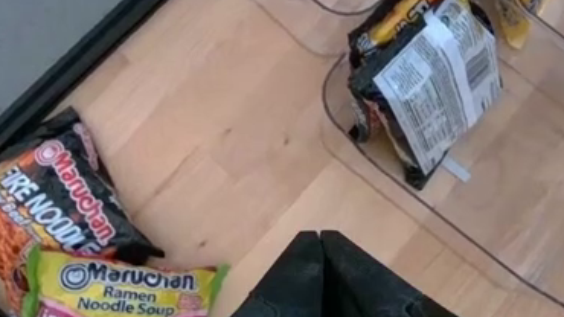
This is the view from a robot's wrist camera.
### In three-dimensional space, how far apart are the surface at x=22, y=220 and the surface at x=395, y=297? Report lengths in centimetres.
Around 36.8 cm

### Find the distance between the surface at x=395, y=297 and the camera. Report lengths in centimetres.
Around 6.9 cm

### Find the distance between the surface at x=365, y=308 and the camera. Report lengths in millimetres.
Around 68 mm

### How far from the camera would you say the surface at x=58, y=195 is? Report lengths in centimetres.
Around 37.9 cm

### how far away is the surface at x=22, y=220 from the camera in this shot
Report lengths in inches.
Around 14.5 in

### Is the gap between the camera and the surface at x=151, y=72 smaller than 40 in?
Yes

